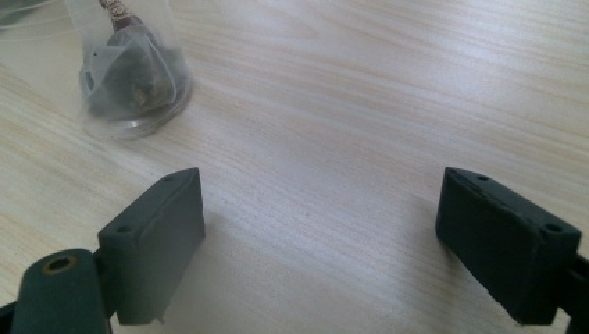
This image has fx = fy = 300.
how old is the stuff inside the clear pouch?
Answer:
I can't tell its age from a photo.
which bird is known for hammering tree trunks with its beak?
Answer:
The woodpecker
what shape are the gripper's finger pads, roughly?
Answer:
They're blocky, roughly box-shaped with flat faces.
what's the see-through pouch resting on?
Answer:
It's resting on a pale surface with a wood-grain pattern.
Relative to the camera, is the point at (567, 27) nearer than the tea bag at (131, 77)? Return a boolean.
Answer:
false
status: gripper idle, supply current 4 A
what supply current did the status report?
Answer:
4 A
